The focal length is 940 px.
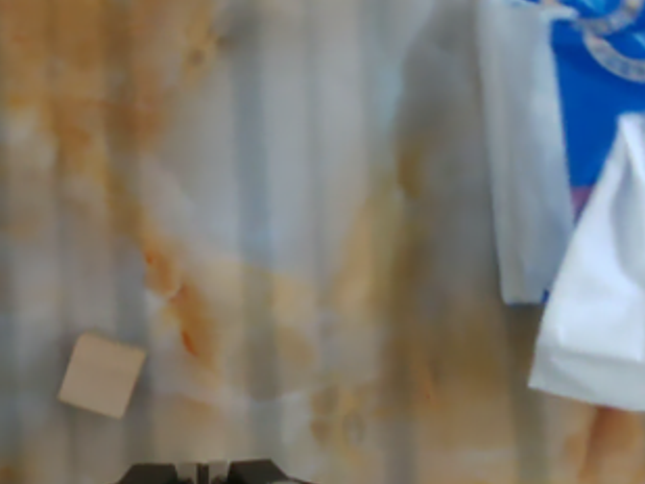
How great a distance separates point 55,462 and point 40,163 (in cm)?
9.2

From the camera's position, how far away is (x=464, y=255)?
0.980 feet

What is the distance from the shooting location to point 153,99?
11.30 inches

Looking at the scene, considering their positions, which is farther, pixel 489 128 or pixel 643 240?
pixel 489 128

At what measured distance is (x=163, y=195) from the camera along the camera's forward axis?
0.287 m

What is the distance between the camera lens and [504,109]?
0.282m

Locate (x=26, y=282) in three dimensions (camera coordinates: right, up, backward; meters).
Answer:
(-0.091, -0.013, -0.282)

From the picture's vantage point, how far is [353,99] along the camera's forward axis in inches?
11.60

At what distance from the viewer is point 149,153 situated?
0.287 meters

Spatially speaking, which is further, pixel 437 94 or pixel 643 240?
pixel 437 94

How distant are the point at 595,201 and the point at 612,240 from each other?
0.011 m

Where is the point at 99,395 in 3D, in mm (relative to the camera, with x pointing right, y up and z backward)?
(-64, -44, -265)

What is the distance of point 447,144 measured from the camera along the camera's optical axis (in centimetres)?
29.8

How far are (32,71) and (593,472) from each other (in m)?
0.213

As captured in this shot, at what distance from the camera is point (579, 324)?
258mm

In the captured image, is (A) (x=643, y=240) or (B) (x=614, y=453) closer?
(A) (x=643, y=240)

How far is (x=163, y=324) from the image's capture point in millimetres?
287

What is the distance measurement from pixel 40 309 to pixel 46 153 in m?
0.048

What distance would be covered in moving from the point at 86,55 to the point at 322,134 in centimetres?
7.7

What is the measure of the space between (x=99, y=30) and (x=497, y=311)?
0.494 feet

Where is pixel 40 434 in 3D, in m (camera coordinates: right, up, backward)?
(-0.086, -0.059, -0.282)
